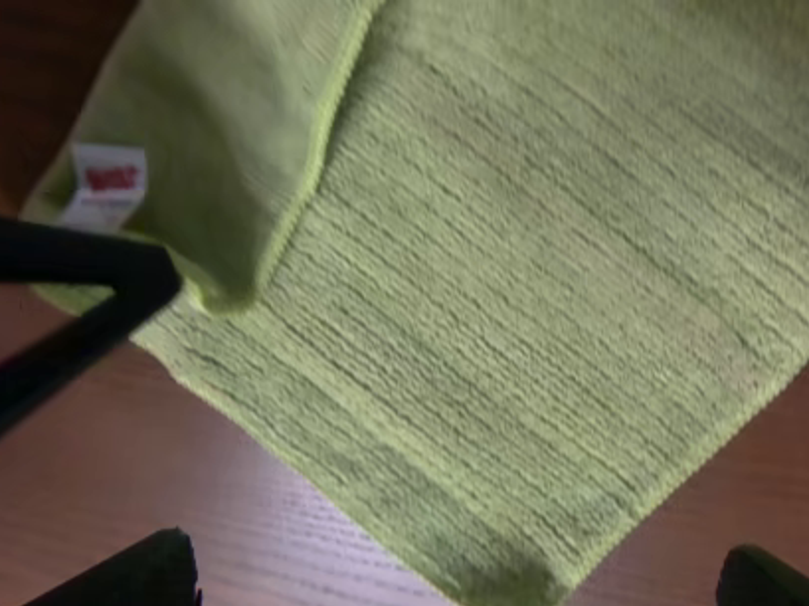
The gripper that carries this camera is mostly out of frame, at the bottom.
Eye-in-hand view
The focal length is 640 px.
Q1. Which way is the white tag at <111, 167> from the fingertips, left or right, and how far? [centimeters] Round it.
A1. 11cm to the left

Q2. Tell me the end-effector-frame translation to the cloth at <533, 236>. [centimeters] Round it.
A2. 2cm to the right, 2cm up, 13cm forward

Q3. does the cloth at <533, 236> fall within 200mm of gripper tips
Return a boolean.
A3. True

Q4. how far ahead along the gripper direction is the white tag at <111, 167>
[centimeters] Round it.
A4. Approximately 14cm

